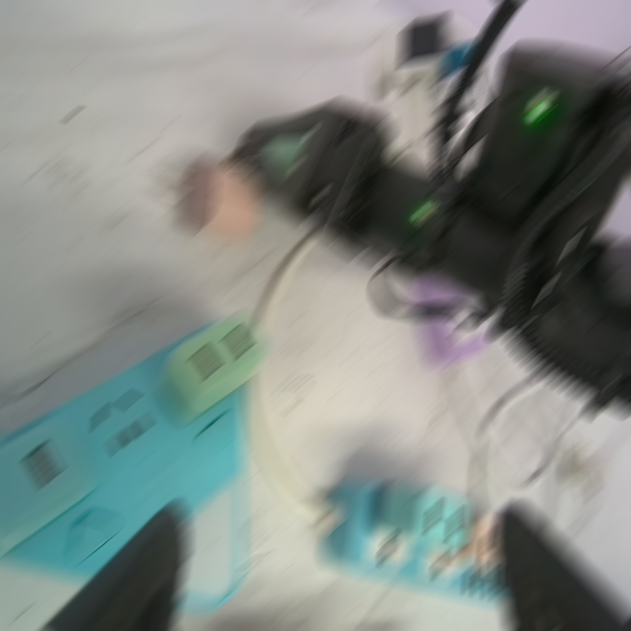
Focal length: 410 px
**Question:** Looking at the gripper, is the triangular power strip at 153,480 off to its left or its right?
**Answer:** Left.

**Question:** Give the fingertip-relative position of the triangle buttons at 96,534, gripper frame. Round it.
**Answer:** 4in to the left, 3in down and 2in forward.

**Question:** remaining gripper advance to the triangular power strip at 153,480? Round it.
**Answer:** Approximately 3in.

